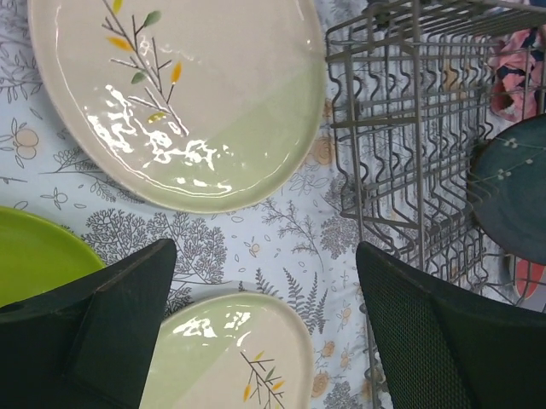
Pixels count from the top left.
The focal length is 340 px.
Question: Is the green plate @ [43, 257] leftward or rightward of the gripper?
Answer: For the green plate @ [43, 257], it's left.

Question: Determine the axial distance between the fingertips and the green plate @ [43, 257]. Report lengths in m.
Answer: 0.014 m from the fingertips.

